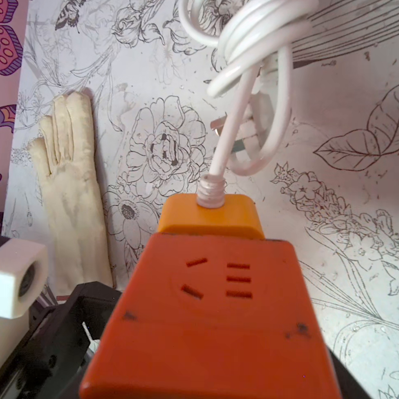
Tell me which of pixel (27, 292) and pixel (41, 174) is more distant from the lens.
Answer: pixel (41, 174)
How far away from the viewer does pixel (394, 242) sit in m? Leave out the unit.
Answer: 0.168
Using depth, how far is pixel (41, 174) from pixel (87, 196) in m? Leave out the unit.
Answer: 0.122
